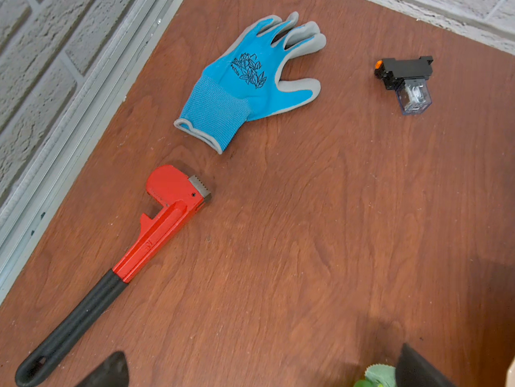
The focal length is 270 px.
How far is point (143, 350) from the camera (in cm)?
25.4
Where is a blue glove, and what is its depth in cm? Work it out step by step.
Location: (243, 76)
Edges: (174, 125), (324, 37)
Size in the image = √((324 - 174)² + (125 - 37)²) = 174 px
Actual size ≈ 22.2 cm
Distance = focal length × actual size / size in the image = 270 × 22.2 / 174 = 34.4 cm
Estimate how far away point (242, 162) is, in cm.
31.9
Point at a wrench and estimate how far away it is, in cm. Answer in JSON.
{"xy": [143, 241], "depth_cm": 26.8}
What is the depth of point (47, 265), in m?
0.269
